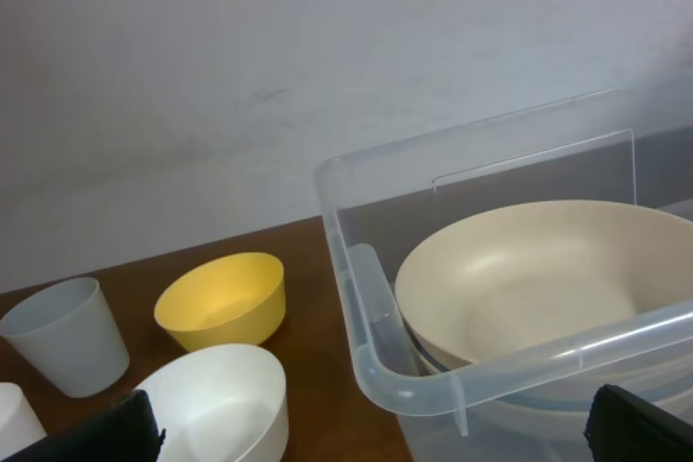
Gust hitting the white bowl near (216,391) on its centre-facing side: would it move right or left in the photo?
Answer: left
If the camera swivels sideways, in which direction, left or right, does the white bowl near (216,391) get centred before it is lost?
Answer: left
